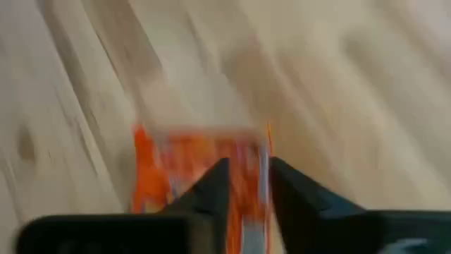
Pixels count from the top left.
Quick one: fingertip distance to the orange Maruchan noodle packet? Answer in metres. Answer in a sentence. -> The Euclidean distance from the gripper fingertips to the orange Maruchan noodle packet is 0.067 m.
